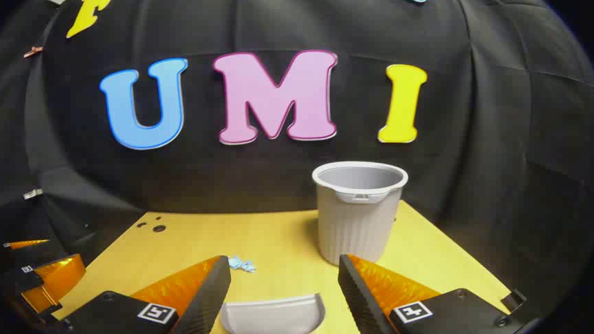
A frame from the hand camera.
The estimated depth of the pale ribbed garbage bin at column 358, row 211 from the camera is 0.440 m.
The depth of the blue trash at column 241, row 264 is 0.507 m.
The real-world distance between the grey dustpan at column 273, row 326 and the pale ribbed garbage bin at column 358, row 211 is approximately 0.323 m.
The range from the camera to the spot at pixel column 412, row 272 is 0.446 m.
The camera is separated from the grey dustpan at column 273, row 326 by 0.321 m.
